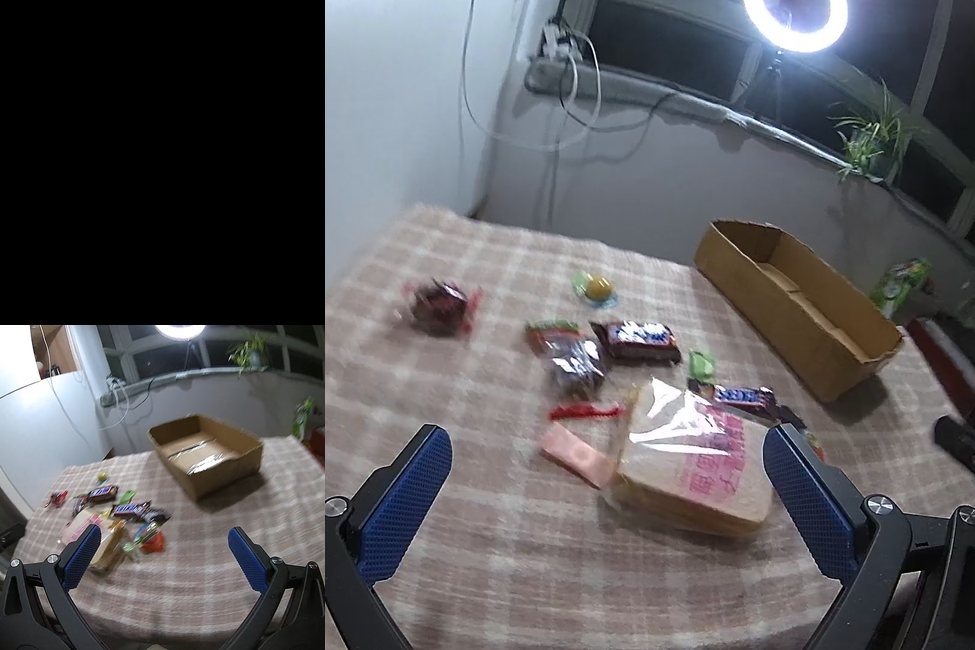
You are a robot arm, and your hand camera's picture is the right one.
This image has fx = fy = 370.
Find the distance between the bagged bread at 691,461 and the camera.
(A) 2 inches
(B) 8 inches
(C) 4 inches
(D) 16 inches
(B)
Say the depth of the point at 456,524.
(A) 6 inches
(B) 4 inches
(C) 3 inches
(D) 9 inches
(A)
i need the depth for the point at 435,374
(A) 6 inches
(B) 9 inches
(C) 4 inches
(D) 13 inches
(B)
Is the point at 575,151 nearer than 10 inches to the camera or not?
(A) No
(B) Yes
(A)
